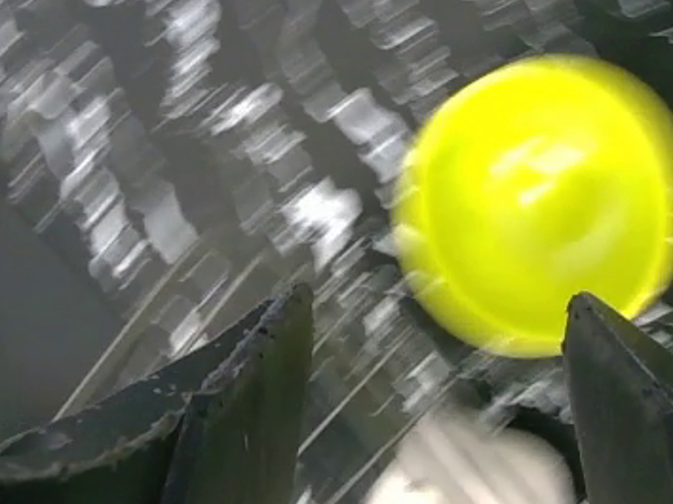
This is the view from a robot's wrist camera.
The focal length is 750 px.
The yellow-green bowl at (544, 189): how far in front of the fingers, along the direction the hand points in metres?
Approx. 0.13 m.
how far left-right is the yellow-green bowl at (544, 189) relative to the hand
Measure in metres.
0.05 m right.
